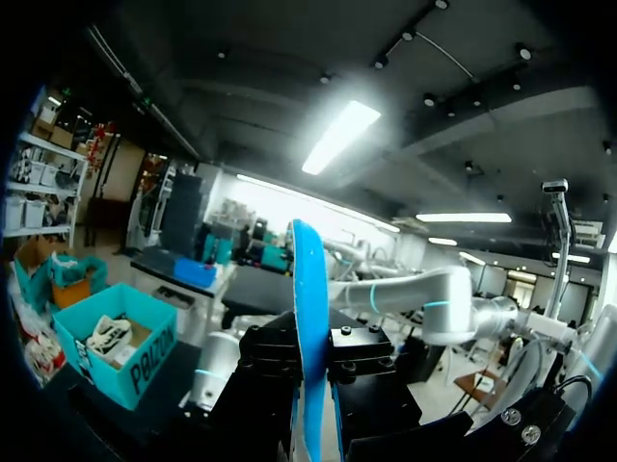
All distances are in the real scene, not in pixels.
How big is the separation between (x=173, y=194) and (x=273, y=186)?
322.4cm

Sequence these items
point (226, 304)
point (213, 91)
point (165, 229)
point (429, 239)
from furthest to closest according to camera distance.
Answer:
point (429, 239), point (213, 91), point (165, 229), point (226, 304)

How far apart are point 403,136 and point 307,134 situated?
1551 mm

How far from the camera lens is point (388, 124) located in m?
2.246

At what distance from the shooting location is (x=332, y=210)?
4.950m

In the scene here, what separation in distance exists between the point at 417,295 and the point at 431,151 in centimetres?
295.3

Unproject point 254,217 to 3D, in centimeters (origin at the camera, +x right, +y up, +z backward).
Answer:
(-134.0, 43.6, -451.0)

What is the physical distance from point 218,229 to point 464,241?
619.8cm

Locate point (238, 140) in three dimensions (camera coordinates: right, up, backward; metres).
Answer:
(-1.643, 2.104, -3.891)

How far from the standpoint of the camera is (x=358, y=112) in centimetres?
147.5

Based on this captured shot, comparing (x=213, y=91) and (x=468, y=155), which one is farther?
(x=213, y=91)

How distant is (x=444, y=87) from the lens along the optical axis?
127.2 centimetres

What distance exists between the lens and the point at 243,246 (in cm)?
394.0

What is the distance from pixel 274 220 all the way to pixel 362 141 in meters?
2.707

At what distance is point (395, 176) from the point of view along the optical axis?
3.454 metres

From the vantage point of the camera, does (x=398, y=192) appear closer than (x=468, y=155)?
No

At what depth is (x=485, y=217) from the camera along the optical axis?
260.8 centimetres

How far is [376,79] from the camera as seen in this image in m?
1.598

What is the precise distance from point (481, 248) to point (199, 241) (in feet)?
23.189

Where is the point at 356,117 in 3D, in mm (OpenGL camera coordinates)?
(374, 1046, -1558)

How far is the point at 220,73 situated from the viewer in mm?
1925

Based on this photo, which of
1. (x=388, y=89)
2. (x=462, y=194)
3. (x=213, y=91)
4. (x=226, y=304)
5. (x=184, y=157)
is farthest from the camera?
(x=184, y=157)
